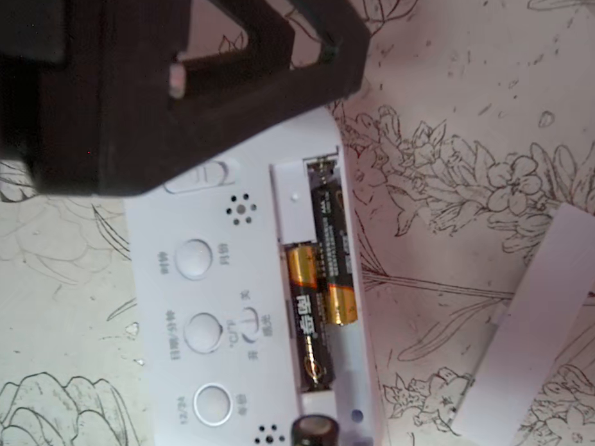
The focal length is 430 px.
Left or right: in which direction does the white compartment cover at (542, 326) need to move to be horizontally centred, with the camera kept still?
Answer:
Left
Quick check: is the white compartment cover at (542, 326) less than 65 millimetres wide? (Y/N)
Answer:
Y
The alarm is fixed in place; which horizontal direction should the white compartment cover at (542, 326) be shifted to reach it?
Answer:
Left
